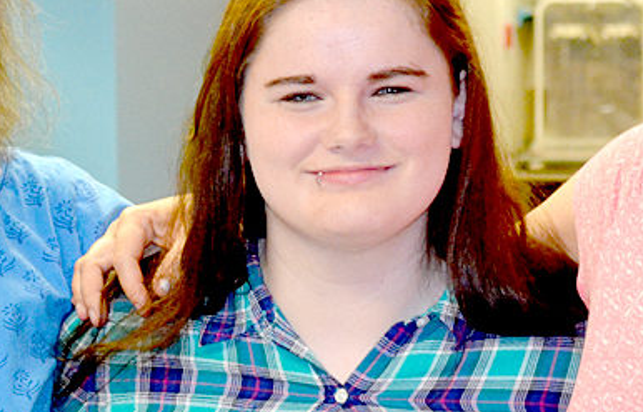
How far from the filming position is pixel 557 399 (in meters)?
1.74

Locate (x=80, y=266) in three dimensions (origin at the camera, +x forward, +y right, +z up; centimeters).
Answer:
(183, -31, -8)

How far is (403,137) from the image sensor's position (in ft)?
5.33

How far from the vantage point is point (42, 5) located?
2344 mm

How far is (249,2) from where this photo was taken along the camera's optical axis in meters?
1.71

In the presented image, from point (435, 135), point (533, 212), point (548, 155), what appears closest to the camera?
point (435, 135)

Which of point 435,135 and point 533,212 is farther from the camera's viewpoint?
point 533,212

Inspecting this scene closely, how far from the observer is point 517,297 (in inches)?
69.9

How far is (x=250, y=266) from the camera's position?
6.03 feet

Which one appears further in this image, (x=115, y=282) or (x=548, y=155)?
(x=548, y=155)

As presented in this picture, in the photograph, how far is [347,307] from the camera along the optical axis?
1.76 m

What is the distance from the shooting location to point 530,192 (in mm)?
2068

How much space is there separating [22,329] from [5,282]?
7cm

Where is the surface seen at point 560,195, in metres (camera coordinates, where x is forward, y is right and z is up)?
(1.97, 0.33, 0.01)

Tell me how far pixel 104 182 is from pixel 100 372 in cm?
62

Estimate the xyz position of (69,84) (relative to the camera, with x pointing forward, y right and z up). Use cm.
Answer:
(236, -42, 20)

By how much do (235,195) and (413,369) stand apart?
33 cm

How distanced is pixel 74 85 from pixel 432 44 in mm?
856

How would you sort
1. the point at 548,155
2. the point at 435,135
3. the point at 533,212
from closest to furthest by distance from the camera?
1. the point at 435,135
2. the point at 533,212
3. the point at 548,155

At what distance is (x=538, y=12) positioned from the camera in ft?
34.7

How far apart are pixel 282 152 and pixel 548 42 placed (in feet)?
31.8

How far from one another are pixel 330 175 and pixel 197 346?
1.00 ft
